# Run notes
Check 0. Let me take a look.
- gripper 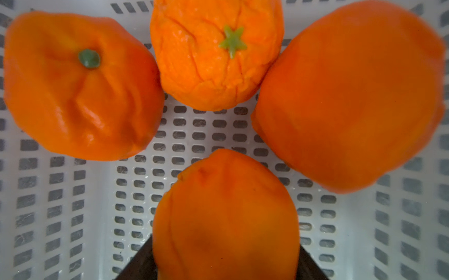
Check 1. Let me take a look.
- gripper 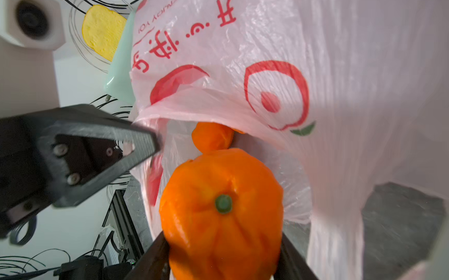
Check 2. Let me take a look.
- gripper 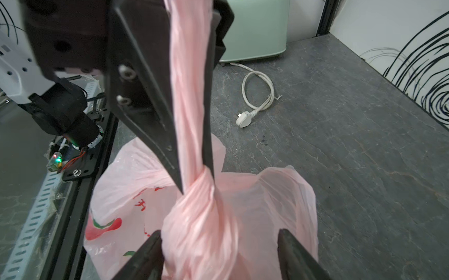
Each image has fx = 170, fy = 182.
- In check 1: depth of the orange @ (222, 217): 7.0 centimeters
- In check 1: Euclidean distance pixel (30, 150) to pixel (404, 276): 30.7 centimeters
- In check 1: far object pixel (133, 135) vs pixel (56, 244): pixel (56, 244)
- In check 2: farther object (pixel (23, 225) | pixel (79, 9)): pixel (23, 225)
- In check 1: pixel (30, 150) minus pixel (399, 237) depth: -4.2 centimeters
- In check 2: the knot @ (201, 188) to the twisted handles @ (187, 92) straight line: 3.7 centimeters
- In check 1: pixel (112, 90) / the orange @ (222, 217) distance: 51.4 centimeters
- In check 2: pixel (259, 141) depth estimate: 38.0 centimeters
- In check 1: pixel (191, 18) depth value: 13.0 centimeters
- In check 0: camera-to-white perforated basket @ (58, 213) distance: 11.2 centimeters
